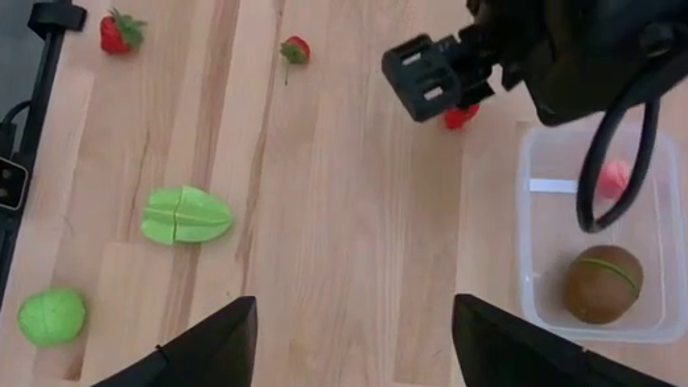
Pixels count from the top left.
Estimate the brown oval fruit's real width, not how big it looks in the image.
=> about 65 millimetres
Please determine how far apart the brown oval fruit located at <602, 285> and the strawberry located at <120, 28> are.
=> about 484 millimetres
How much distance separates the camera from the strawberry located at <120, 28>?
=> about 414 millimetres
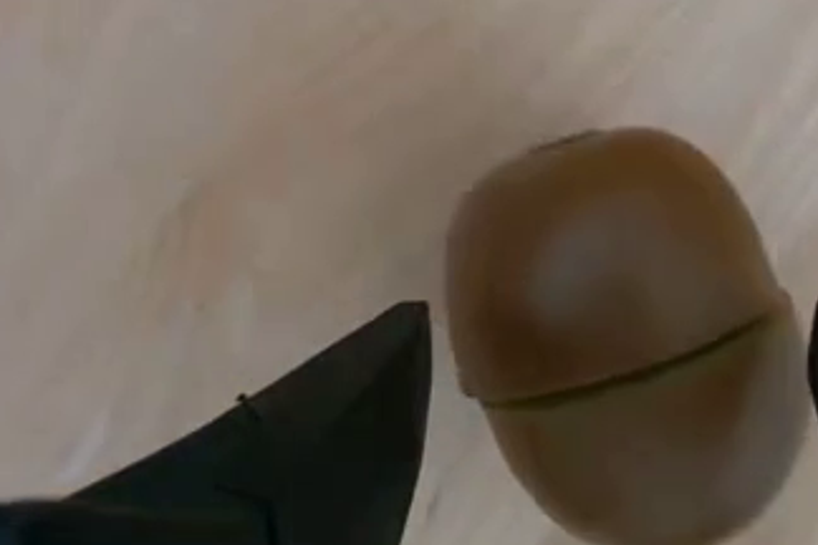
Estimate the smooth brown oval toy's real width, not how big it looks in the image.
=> about 47 millimetres
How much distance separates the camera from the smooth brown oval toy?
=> about 110 millimetres
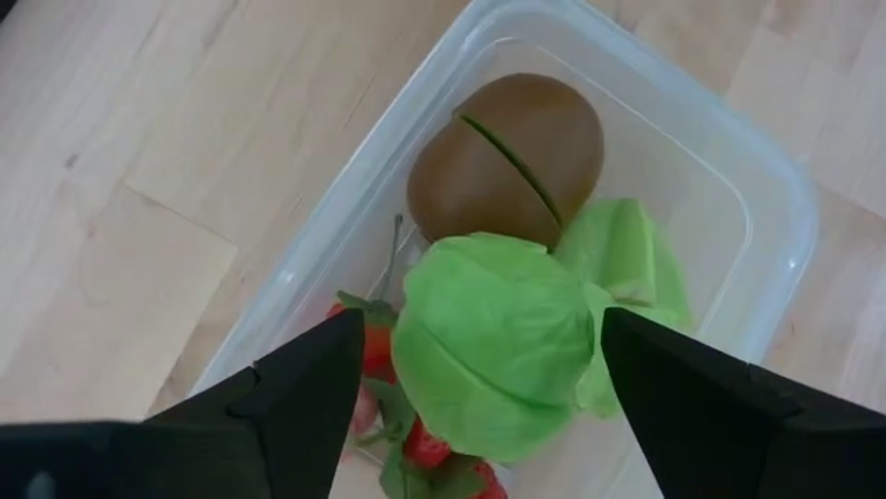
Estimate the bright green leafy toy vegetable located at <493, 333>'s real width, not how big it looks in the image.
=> about 46 millimetres
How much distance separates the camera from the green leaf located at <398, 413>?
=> about 129 millimetres
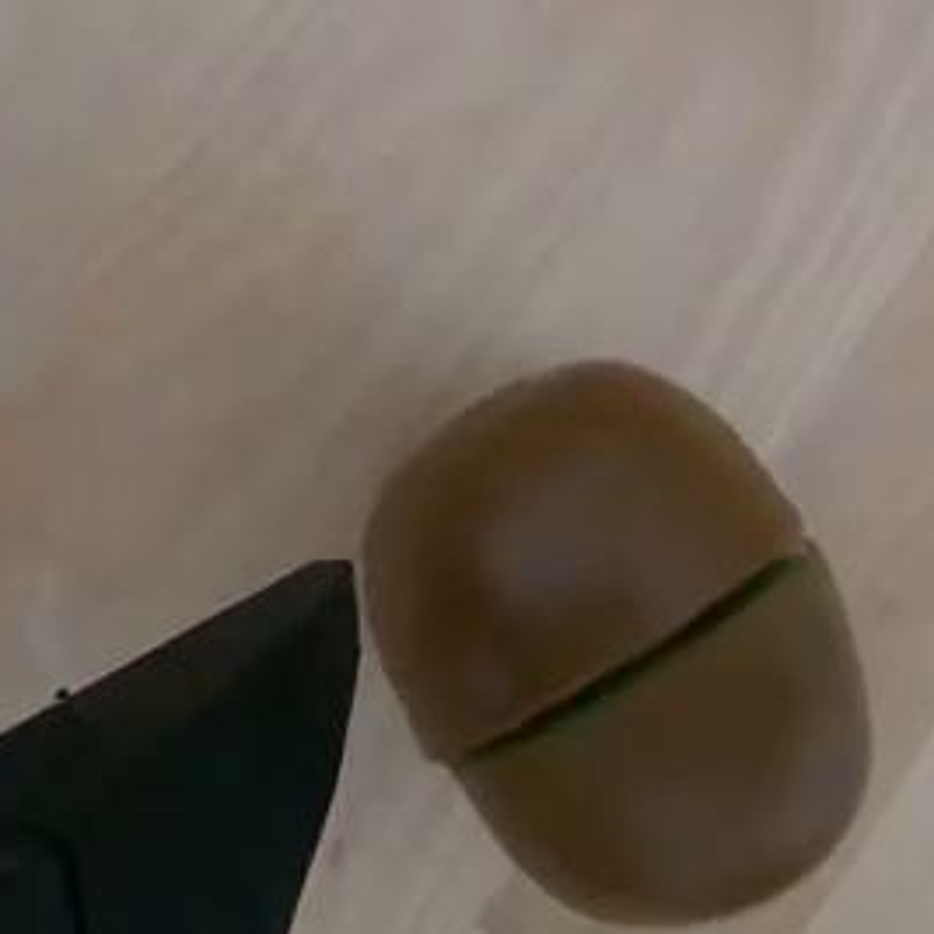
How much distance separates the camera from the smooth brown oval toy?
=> about 114 millimetres
